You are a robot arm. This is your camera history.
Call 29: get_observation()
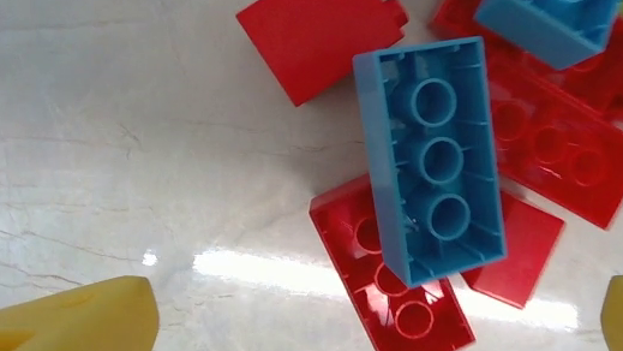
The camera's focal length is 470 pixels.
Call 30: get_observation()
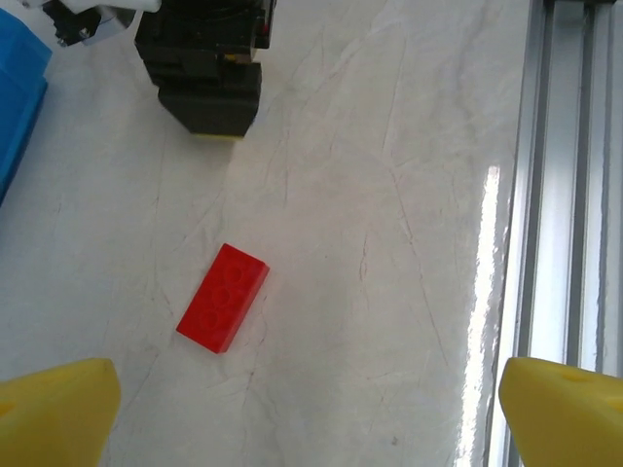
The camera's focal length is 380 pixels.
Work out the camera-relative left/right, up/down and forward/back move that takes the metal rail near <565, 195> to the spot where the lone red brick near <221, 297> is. left by 23.4 centimeters, then down by 6.8 centimeters, then back by 1.9 centimeters
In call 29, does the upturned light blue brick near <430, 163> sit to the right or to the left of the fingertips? right
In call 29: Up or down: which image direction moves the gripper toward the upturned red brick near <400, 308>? down
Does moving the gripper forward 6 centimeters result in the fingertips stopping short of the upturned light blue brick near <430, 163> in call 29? nope
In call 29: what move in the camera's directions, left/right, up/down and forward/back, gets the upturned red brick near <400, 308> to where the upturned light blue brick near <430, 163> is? right by 0.7 centimeters, then up by 4.9 centimeters, then back by 2.0 centimeters
